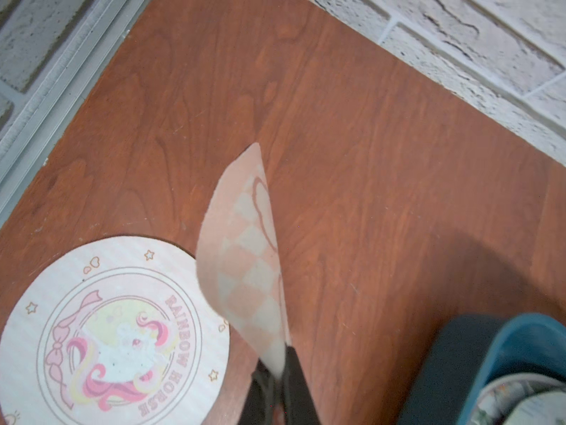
Depth to the teal box at 532,342, please.

23.9 centimetres

How far is it from the teal box at 532,342 over to the reddish wood worktop at 385,165?

22.0 centimetres

So how far away from us is the unicorn coaster at 110,331 in this picture?

19.7 centimetres

need distance the metal rail at 36,121 to the unicorn coaster at 110,331

18.9 centimetres

